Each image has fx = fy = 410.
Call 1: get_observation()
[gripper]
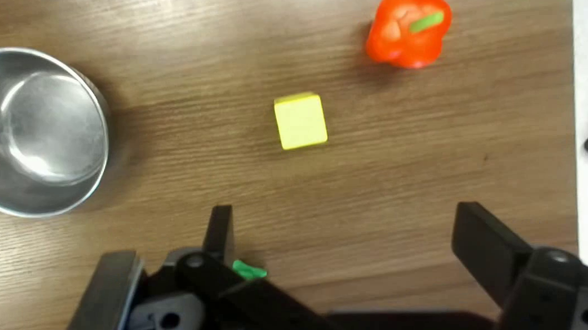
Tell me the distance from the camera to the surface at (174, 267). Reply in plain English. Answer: 0.111 metres.
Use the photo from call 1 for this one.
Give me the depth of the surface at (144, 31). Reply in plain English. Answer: Looks like 0.304 metres.
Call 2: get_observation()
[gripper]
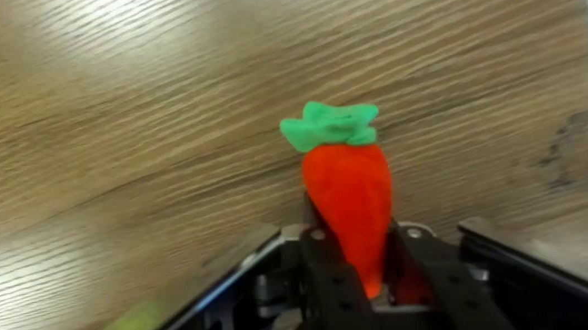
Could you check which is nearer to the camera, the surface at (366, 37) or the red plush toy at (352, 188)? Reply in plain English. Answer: I'd say the red plush toy at (352, 188).
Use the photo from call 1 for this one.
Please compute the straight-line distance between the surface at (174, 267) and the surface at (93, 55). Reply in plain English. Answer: It comes to 0.256 metres.
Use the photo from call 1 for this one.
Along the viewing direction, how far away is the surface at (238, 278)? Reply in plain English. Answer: Roughly 0.104 metres from the viewpoint.
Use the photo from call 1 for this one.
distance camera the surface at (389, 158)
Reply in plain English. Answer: It's roughly 0.329 metres from the lens.
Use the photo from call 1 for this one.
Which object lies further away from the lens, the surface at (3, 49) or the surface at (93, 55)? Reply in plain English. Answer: Probably the surface at (93, 55).
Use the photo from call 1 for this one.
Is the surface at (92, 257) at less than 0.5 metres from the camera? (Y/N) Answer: Y
